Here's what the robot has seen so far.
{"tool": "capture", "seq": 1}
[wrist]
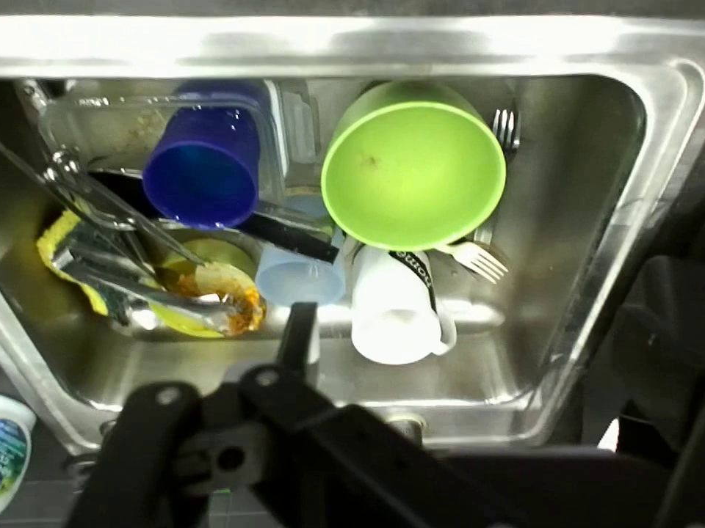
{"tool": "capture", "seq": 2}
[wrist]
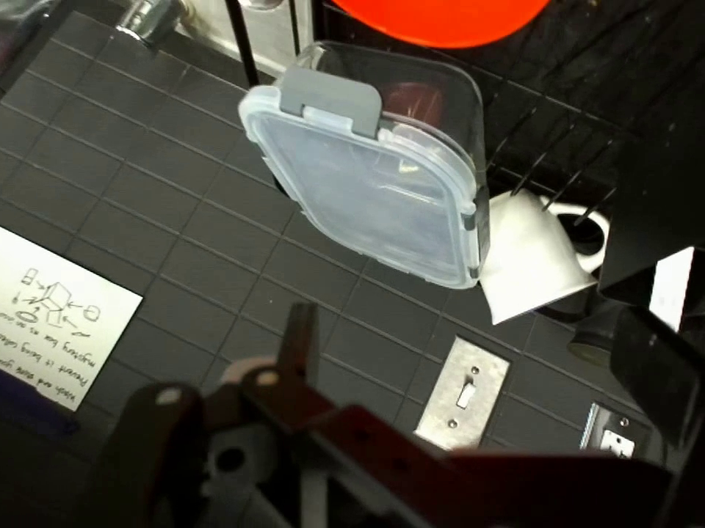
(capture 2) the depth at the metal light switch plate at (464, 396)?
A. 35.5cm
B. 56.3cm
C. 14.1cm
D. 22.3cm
B
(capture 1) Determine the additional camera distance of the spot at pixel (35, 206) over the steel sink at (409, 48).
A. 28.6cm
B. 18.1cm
B
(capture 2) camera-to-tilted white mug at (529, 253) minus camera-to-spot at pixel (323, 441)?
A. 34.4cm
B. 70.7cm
A
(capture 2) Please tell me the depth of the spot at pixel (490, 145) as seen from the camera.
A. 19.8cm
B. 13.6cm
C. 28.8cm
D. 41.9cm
D
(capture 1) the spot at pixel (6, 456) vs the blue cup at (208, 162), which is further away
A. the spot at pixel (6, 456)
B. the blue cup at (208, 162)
A
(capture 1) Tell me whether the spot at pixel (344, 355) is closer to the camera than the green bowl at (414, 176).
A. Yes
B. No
B
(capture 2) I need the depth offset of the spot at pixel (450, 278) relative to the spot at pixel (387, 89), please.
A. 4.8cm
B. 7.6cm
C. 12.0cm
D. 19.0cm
C
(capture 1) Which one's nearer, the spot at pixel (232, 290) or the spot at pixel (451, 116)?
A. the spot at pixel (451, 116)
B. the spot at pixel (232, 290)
A
